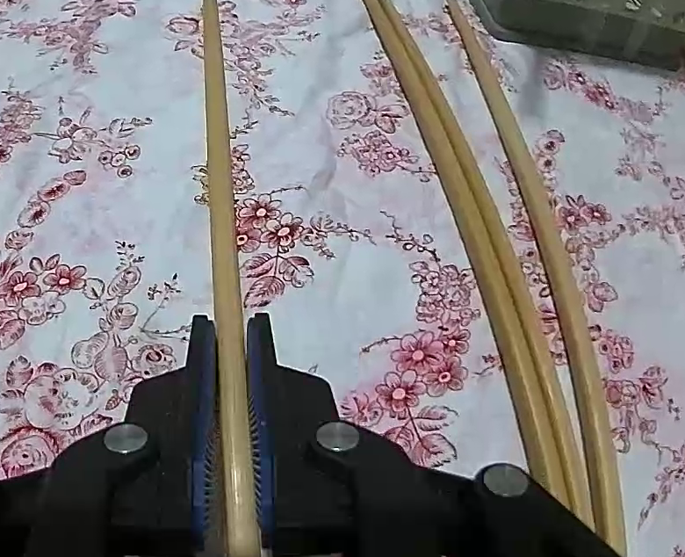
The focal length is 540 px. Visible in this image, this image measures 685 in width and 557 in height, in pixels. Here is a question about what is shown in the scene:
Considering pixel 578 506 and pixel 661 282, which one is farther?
pixel 661 282

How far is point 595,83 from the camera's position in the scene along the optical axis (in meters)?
0.22

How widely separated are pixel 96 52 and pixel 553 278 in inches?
7.15

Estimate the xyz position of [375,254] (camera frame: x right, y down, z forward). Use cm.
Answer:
(0.9, -0.7, 15.3)

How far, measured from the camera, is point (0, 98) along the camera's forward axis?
159 millimetres

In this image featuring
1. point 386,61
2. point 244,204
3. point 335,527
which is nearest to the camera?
point 335,527

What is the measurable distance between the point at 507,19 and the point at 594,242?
115 mm

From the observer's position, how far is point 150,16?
19.5 cm

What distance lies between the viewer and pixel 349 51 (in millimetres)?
200

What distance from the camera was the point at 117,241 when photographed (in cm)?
14.0

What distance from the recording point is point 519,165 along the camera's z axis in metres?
0.18

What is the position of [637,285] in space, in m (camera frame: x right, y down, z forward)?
(0.099, 0.006, 0.162)

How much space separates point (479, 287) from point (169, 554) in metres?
0.11

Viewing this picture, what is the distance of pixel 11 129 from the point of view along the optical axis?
0.15 meters

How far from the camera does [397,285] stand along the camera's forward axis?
149 mm

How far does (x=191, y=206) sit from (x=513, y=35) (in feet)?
0.56

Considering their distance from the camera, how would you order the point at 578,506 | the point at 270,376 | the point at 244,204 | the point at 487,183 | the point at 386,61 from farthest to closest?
the point at 386,61, the point at 487,183, the point at 244,204, the point at 578,506, the point at 270,376

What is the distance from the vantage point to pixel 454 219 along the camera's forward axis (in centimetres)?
16.4

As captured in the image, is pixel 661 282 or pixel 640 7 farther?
pixel 640 7

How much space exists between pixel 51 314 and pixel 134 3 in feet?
0.49

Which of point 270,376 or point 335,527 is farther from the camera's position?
point 270,376

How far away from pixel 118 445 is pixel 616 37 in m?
0.27

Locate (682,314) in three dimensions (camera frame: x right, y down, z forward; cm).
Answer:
(11.8, 1.7, 16.0)
